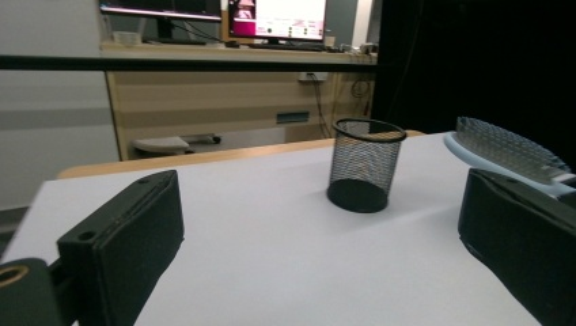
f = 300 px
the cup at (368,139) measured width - 8cm.
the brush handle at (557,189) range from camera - 31cm.
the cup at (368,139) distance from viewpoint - 32cm.
